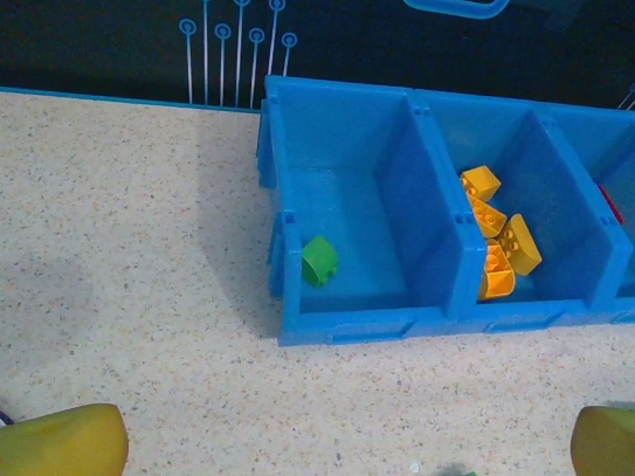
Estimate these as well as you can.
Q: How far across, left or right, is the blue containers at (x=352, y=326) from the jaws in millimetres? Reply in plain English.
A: 4 millimeters right.
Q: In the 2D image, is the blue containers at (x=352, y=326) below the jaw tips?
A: No.
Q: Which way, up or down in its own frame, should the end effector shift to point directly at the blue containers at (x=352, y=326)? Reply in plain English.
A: It's down.
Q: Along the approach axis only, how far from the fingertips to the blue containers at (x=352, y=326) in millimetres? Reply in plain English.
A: Approximately 240 millimeters.
